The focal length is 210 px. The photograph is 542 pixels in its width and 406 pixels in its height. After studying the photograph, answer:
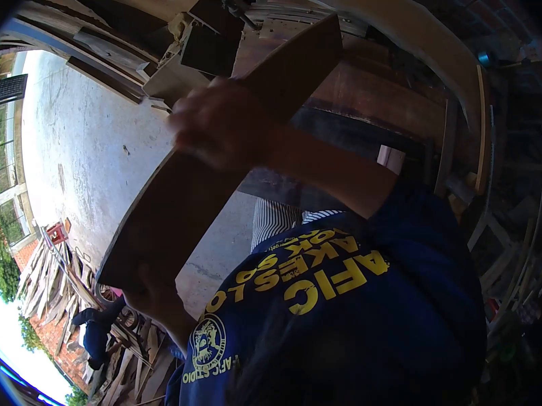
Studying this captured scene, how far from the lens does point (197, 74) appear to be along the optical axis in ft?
2.242

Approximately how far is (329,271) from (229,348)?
14.6 centimetres

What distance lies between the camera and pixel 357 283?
0.198 metres

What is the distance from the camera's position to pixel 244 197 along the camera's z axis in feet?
4.799

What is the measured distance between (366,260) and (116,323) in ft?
9.136

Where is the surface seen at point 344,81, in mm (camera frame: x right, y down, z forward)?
(176, -290, 415)

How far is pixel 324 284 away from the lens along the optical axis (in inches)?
8.21

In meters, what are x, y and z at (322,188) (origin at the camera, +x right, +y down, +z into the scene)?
(0.069, -0.020, 0.271)

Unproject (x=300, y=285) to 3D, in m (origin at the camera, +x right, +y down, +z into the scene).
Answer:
(0.033, 0.094, 0.222)

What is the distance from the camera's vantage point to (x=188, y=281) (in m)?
1.977

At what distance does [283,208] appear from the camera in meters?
0.697

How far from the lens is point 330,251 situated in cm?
24.6

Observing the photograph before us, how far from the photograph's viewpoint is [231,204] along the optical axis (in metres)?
1.507

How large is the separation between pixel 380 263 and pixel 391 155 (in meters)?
0.335

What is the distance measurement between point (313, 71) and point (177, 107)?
266 mm

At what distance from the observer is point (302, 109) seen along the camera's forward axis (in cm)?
47.8

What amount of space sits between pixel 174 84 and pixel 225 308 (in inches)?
32.86
